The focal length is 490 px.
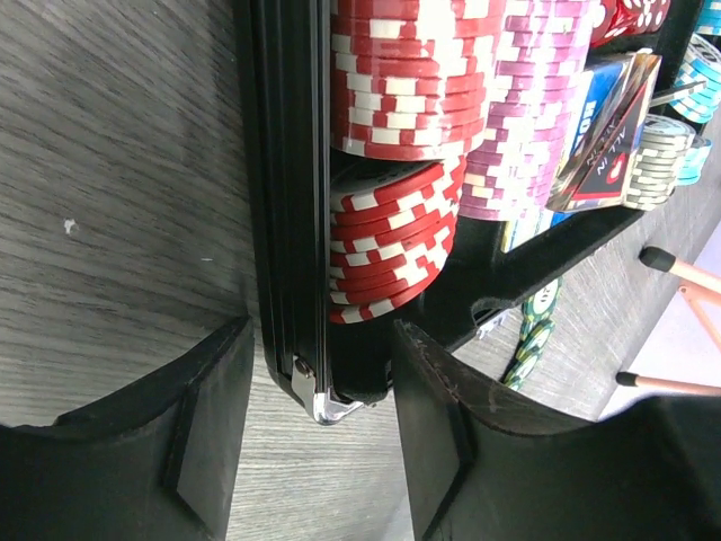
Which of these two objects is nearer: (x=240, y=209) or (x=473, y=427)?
(x=473, y=427)

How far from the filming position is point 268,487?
0.196m

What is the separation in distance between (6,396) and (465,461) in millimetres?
101

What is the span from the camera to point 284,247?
116 millimetres

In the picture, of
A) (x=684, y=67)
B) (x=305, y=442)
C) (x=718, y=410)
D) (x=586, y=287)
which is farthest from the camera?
(x=586, y=287)

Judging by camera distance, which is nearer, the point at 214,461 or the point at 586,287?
the point at 214,461

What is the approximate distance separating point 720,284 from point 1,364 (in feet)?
1.815

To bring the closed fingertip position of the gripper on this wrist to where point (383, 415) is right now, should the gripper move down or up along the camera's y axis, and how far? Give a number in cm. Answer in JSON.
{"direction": "down", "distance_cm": 5.3}

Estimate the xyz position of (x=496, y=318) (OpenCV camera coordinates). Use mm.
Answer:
(54, 19, 198)

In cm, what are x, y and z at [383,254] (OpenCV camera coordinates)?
(0.5, -0.4, 11.5)

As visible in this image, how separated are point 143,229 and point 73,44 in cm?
4.1

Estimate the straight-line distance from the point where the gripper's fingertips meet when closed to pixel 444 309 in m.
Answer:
0.048

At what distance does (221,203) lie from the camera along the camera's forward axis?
0.410 ft

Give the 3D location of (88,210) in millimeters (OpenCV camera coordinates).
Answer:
(-59, -13, 101)

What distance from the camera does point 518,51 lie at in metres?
0.119

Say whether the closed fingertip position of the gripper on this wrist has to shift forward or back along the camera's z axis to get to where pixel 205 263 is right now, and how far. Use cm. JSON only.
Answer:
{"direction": "back", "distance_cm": 2.0}

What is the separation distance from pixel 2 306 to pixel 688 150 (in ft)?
1.015

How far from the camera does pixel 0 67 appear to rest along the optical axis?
0.264 feet

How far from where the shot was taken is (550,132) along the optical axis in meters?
0.133

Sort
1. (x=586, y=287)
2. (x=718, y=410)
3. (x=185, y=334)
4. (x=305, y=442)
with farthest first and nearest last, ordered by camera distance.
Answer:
1. (x=586, y=287)
2. (x=305, y=442)
3. (x=185, y=334)
4. (x=718, y=410)

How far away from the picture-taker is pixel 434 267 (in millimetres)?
124

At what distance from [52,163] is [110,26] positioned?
0.096 ft

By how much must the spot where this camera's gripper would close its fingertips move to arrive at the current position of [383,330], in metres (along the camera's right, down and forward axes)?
(0.020, 0.000, 0.006)

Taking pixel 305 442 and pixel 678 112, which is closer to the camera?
pixel 305 442

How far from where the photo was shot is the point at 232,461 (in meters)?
0.122

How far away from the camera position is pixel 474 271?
19.0 centimetres

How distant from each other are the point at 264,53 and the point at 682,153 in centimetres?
22.8
